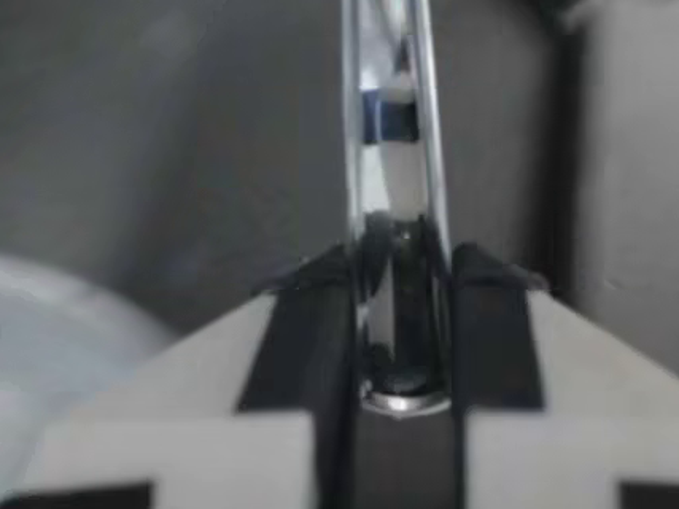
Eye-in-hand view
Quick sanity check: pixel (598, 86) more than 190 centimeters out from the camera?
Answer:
no
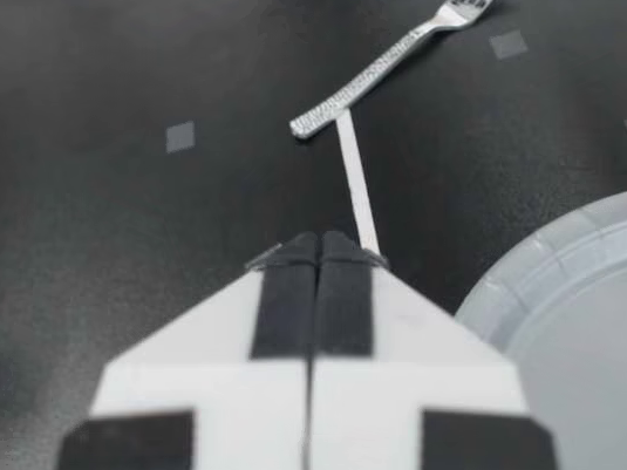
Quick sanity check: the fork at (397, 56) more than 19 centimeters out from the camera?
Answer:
yes
